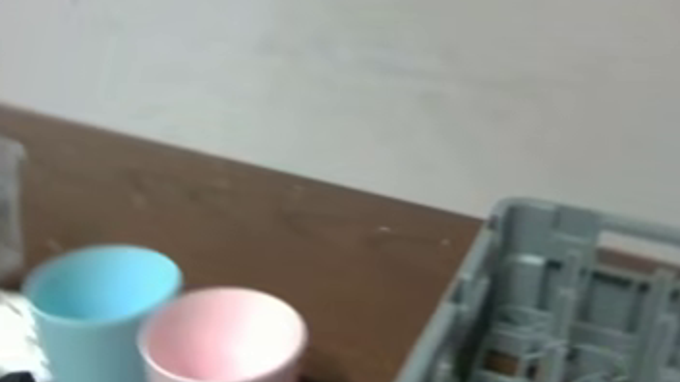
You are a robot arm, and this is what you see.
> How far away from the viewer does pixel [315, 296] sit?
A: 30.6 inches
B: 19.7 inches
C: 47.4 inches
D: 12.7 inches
B
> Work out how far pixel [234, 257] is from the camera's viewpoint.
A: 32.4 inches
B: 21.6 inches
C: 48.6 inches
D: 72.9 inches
B
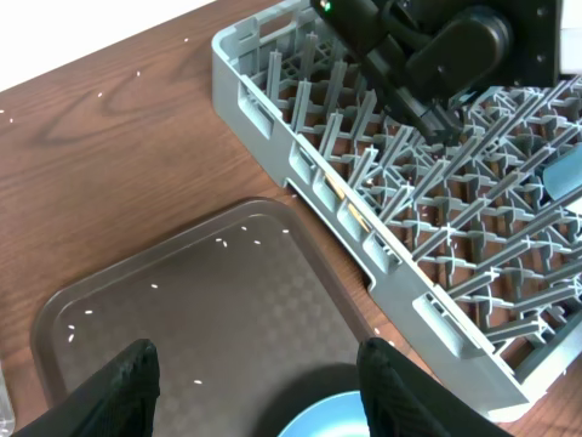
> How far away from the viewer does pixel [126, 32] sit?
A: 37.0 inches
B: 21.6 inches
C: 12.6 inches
B
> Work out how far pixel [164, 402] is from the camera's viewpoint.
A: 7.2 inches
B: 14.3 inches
B
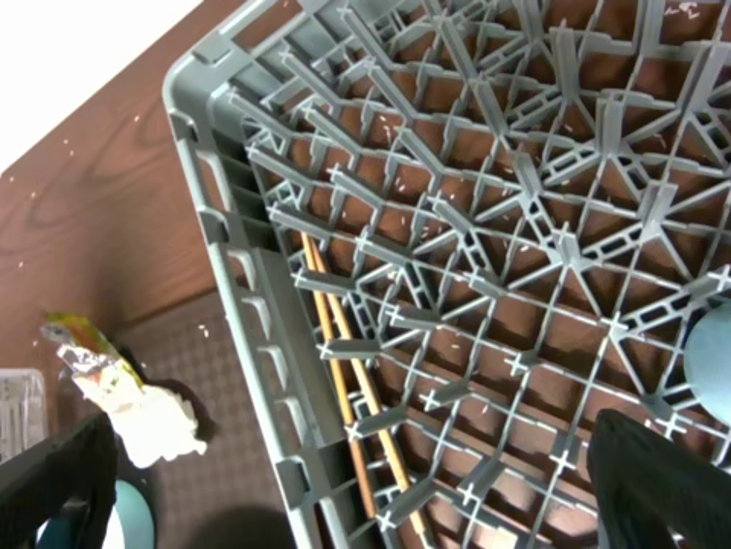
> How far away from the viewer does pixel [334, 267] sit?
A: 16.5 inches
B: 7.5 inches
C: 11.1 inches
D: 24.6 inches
A
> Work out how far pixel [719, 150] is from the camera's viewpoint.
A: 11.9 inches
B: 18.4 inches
A
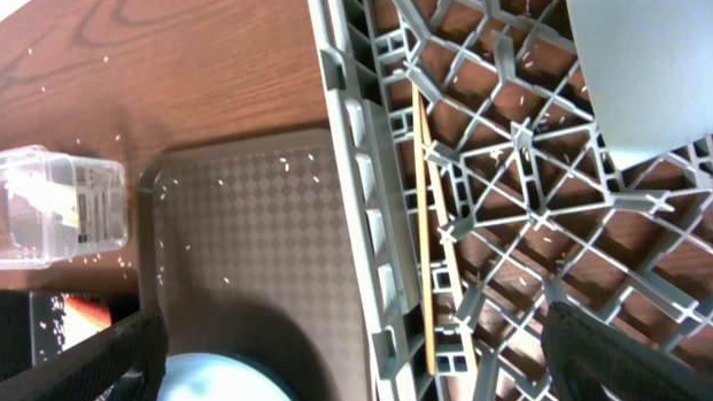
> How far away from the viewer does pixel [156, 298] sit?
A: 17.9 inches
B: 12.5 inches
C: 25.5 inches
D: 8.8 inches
A
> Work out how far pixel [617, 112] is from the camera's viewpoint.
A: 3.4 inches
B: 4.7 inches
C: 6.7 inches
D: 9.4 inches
C
